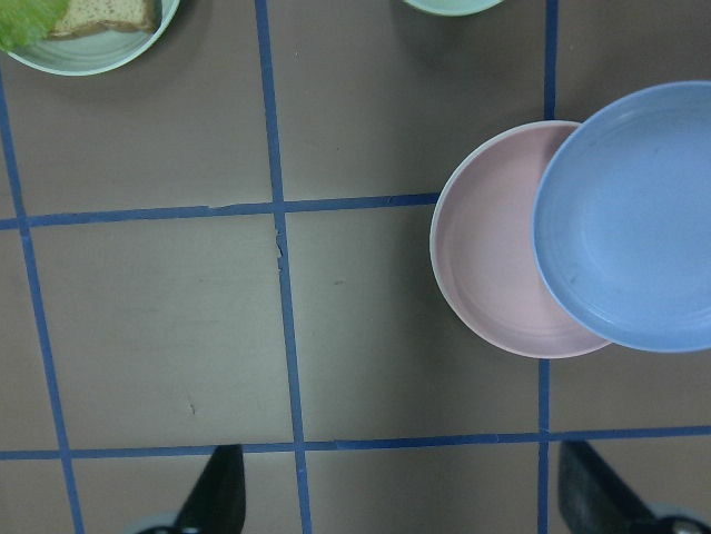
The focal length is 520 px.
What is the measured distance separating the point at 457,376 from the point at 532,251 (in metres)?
0.139

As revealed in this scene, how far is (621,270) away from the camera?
0.443 m

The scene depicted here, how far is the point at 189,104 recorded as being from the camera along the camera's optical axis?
45.5 centimetres

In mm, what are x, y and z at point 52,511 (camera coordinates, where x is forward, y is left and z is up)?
(563, 326, -263)

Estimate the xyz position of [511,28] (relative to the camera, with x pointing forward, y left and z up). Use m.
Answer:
(0.427, -0.129, 0.198)

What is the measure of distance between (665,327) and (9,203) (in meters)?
0.593

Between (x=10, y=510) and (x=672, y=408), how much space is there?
69.5cm

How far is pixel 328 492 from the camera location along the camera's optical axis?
53.8 centimetres

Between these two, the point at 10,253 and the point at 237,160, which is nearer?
the point at 237,160

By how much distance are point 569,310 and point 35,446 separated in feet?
1.789

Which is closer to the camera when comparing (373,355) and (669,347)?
(669,347)

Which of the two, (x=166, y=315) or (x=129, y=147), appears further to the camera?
(x=166, y=315)

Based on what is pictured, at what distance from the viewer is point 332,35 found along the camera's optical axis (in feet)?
1.432

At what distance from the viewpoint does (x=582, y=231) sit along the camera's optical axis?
435mm

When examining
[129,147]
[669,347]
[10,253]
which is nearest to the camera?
[669,347]

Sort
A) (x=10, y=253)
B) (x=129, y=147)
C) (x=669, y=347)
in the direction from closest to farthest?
(x=669, y=347), (x=129, y=147), (x=10, y=253)

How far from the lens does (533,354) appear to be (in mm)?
468

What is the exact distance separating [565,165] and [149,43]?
349mm

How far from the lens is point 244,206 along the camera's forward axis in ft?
1.554

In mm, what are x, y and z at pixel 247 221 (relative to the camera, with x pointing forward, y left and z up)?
(478, 99, 41)

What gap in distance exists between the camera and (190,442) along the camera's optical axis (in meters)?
0.534

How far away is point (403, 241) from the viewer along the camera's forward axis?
1.560ft

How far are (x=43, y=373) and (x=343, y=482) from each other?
32.1 cm
